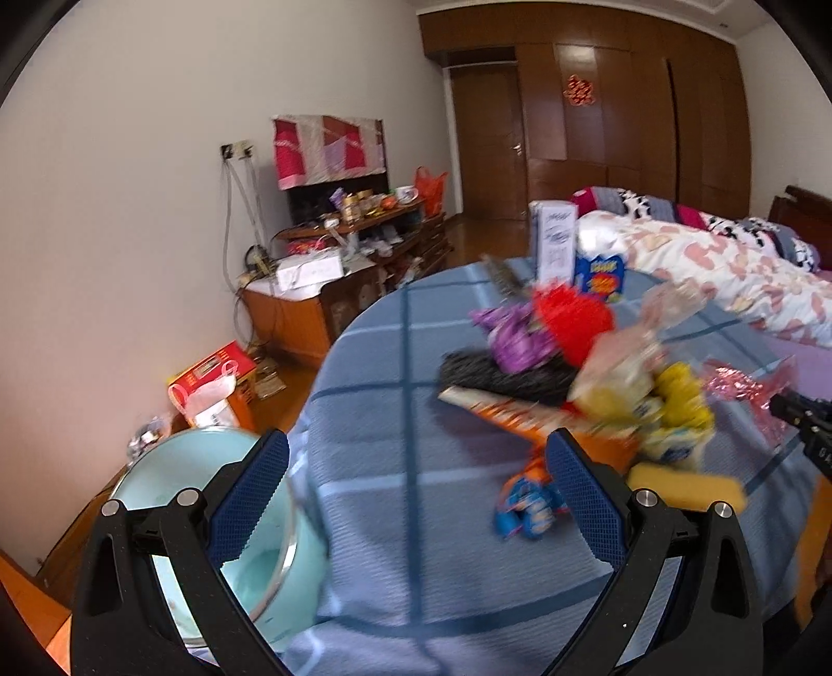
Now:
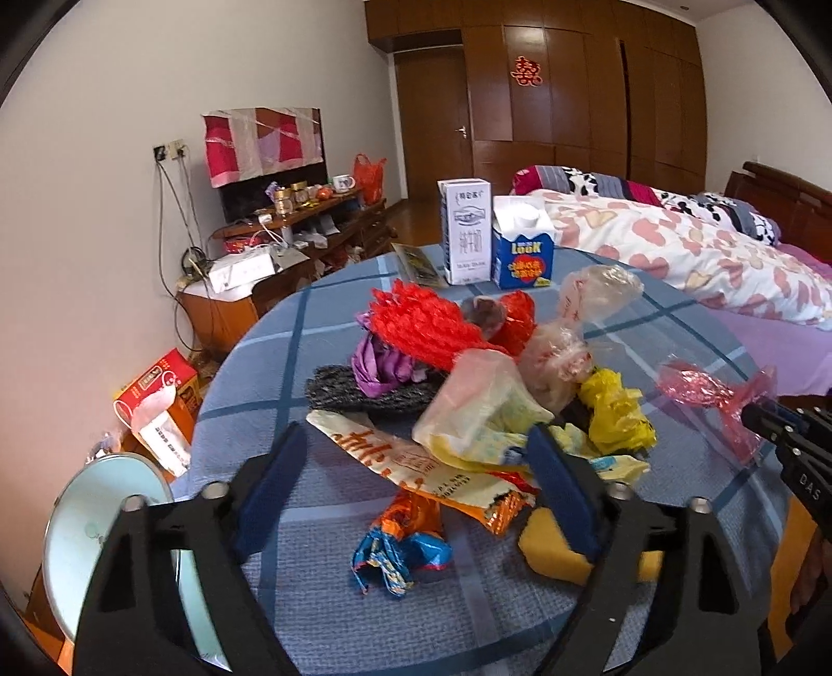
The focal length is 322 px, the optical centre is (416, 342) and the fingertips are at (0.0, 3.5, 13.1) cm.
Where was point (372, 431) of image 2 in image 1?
[513, 400]
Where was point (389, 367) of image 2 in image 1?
[536, 347]
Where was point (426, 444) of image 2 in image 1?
[581, 400]
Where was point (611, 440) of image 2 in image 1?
[681, 418]
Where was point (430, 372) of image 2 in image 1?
[558, 355]
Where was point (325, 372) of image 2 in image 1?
[456, 356]
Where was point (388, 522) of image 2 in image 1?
[531, 472]
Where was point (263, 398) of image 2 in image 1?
[385, 379]
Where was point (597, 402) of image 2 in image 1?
[673, 386]
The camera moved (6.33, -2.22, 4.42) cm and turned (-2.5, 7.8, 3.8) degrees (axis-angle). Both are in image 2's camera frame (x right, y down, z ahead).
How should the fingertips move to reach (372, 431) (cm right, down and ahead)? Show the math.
Same point in image 1: (513, 400)
Lens distortion: too large to triangulate
Estimated depth ≈ 17.8 cm
Right of the camera ≈ -2.6 cm
Down from the camera ≈ 5.1 cm
Offset = (right, down, depth) − fingertips = (-2.6, 5.1, 17.8) − (0.0, 3.5, 13.1) = (-2.6, 1.6, 4.7) cm
Would the fingertips close on that exact spot? no
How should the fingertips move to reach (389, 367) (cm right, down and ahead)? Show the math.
Same point in image 1: (536, 347)
Lens distortion: small
With the camera's turn undone = (536, 347) rotated by (2.5, -7.8, -3.8) degrees = (488, 327)
Shift in x = 488 − 389 = 99 px
Pixels from centre = 488 − 416 = 72 px
Depth = (focal length × move right − pixels from centre × move ahead) / shift = (322 × 6.33 − 72 × 4.42) / 99 = (2038.26 − 318.24) / 99 = 1720.02 / 99 = 17.4 cm
Right of the camera = (x − centre x) × depth / focal length = (389 − 416) × 17.4 / 322 = -1.5 cm
Down from the camera = (y − centre y) × depth / focal length = (367 − 342) × 17.4 / 322 = 1.4 cm
Offset = (right, down, depth) − fingertips = (-1.5, 1.4, 17.4) − (0.0, 3.5, 13.1) = (-1.5, -2.1, 4.3) cm
Would the fingertips close on that exact spot? no
